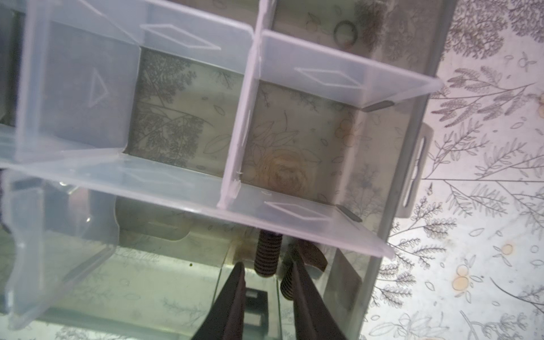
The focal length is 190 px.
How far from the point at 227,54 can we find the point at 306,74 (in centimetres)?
4.0

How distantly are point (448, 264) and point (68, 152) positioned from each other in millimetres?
242

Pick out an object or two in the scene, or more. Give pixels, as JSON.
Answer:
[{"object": "black screw", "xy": [266, 250]}, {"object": "clear divider", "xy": [294, 217]}]

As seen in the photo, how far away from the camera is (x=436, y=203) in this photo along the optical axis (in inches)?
5.47

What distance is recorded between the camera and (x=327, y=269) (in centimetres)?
12.9

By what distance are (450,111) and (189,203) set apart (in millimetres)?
174

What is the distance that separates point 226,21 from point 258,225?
6.9 centimetres

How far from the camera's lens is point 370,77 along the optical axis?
7.9 centimetres

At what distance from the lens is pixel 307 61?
3.14 inches

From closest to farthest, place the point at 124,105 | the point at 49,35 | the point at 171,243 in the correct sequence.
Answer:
the point at 49,35 < the point at 124,105 < the point at 171,243

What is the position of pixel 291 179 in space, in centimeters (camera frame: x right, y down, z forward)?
(1.5, 0.9, 13.1)

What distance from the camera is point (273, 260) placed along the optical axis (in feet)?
0.358

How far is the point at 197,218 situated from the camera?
13.0 centimetres

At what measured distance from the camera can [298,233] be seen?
0.239ft

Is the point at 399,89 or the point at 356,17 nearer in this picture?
the point at 399,89

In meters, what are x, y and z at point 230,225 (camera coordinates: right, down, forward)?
(-0.026, 0.039, 0.132)

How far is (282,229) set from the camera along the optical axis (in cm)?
7.2

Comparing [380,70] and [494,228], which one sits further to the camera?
[494,228]
